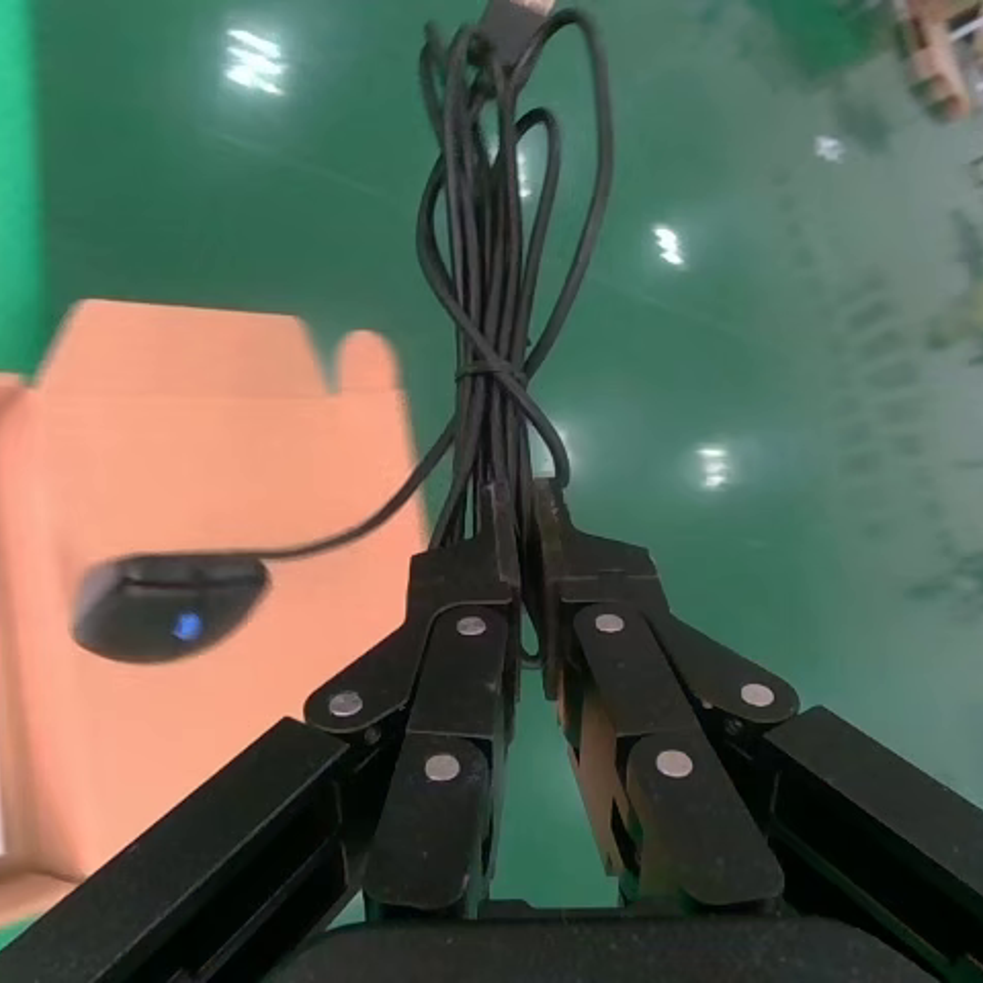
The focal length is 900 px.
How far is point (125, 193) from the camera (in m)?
0.555
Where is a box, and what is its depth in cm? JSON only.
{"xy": [181, 441], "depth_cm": 49.0}
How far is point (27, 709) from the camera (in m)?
0.439
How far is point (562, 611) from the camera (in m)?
0.120
